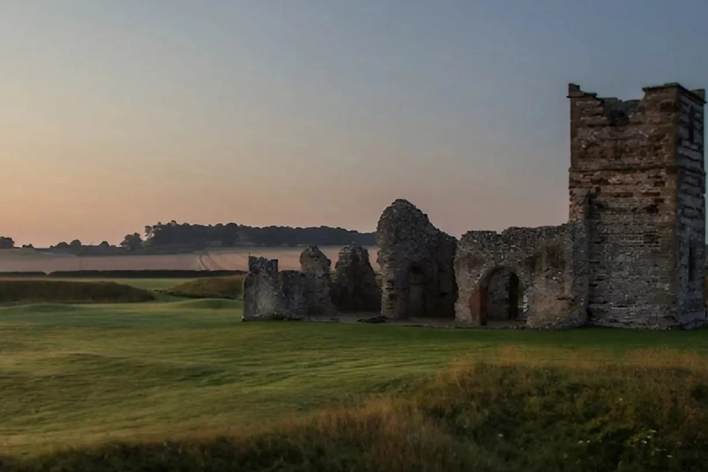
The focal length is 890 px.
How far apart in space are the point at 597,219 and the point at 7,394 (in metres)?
18.6

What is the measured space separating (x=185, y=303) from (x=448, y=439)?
31.5 metres

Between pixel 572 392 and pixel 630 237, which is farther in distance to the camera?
pixel 630 237

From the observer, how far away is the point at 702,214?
29.7m

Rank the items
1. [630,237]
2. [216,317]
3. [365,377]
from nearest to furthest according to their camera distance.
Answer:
[365,377], [630,237], [216,317]

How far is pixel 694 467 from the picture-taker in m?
14.5

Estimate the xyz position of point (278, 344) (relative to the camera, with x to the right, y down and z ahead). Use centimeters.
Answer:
(-206, 297, 2426)

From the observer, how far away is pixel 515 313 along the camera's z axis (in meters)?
33.4

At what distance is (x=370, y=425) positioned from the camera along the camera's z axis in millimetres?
14477

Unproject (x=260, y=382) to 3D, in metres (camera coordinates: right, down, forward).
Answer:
(-1.94, 3.04, 18.30)

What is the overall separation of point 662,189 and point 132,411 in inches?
715

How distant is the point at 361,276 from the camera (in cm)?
3791

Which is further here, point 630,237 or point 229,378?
point 630,237

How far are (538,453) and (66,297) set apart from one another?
40041 mm

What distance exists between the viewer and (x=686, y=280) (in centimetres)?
2791

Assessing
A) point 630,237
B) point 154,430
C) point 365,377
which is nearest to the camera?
point 154,430

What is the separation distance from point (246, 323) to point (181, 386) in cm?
1190

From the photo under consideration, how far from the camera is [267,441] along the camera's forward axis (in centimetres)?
1379

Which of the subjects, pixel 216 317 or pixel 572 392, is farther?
pixel 216 317

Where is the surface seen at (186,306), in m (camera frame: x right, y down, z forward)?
(-7.85, 3.33, 41.31)

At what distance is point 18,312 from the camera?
37.9 m

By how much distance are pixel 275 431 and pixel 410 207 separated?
2013cm

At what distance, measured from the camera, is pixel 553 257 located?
92.9ft
